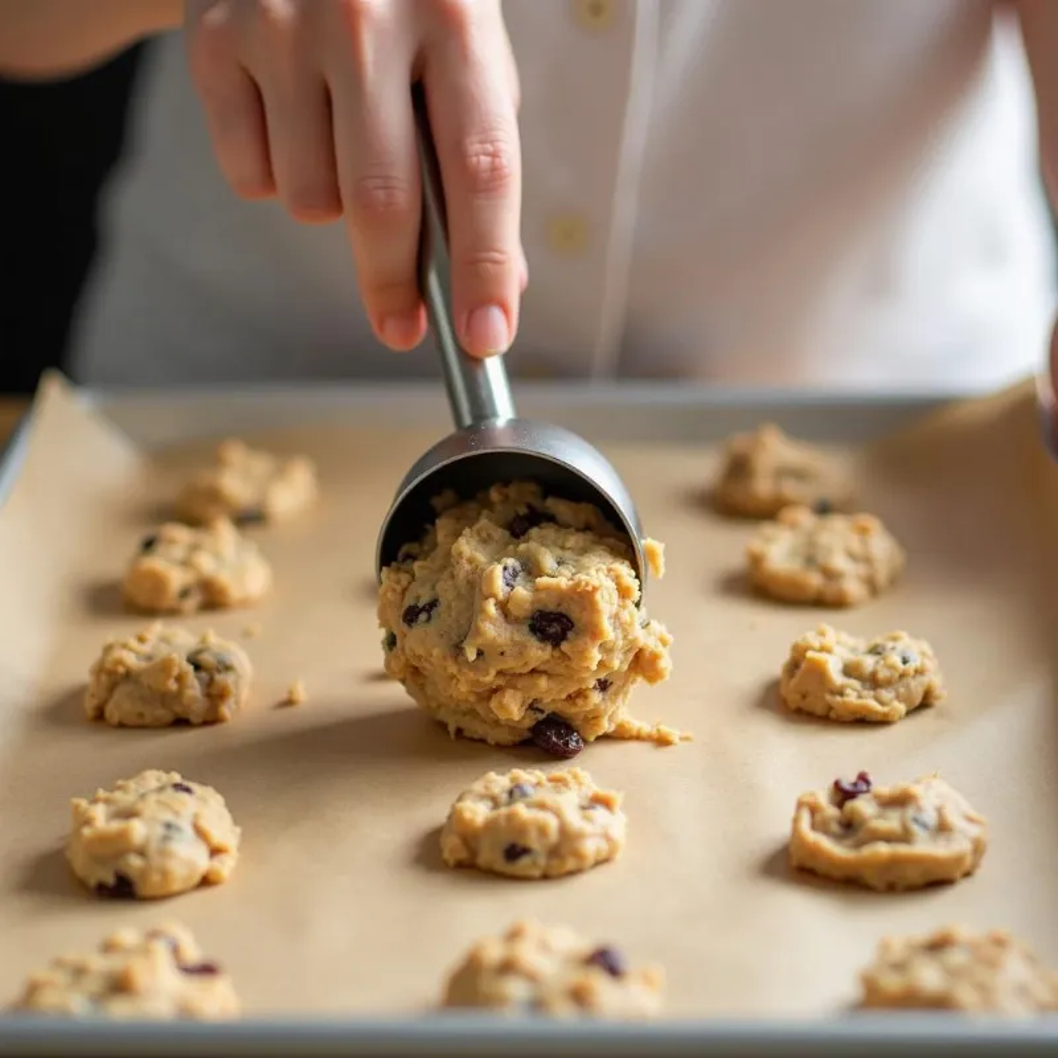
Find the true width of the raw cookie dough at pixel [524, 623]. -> Maybe 58 millimetres.
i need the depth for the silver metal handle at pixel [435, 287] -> Roughly 533 millimetres.
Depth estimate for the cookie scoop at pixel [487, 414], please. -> I'd say 539 millimetres.
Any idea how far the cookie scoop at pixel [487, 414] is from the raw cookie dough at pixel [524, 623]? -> That's roughly 49 millimetres.
